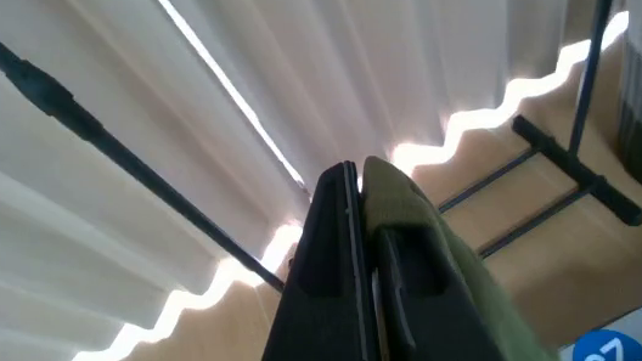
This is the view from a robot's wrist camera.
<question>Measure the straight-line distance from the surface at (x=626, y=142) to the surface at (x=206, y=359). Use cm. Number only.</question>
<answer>119.4</answer>
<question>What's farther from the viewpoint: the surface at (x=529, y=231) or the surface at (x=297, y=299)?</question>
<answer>surface at (x=529, y=231)</answer>
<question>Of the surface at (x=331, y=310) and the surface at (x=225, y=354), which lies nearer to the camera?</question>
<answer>surface at (x=331, y=310)</answer>
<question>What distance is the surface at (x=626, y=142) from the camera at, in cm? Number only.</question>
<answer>89.1</answer>
